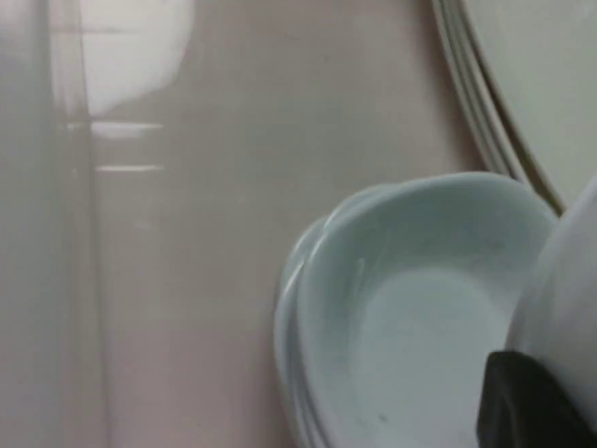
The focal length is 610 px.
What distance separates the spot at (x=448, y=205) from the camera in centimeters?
Estimated at 21.8 centimetres.
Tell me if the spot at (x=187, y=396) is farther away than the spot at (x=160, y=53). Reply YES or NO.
NO.
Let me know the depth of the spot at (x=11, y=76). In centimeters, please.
It's about 23.5 centimetres away.
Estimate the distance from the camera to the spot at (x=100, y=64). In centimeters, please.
It's 24.6 centimetres away.
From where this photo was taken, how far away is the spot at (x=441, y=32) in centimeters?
About 30.4 centimetres from the camera.
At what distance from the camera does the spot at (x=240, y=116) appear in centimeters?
Depth: 25.8 centimetres.
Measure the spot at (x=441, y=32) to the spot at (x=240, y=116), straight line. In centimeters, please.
I get 11.6 centimetres.
